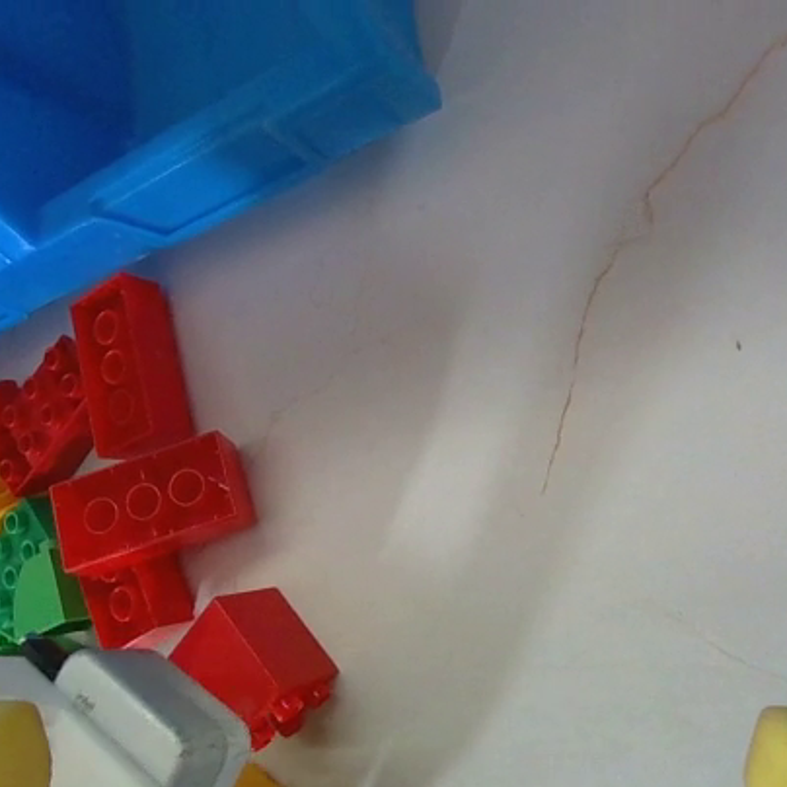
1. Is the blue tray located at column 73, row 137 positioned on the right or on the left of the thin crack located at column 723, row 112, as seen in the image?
left
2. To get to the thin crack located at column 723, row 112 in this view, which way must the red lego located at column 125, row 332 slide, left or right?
right
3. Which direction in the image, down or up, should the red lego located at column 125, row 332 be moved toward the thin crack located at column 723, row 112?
up
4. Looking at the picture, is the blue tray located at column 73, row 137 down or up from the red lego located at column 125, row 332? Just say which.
up
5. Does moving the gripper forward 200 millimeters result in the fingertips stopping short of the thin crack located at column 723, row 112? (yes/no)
no
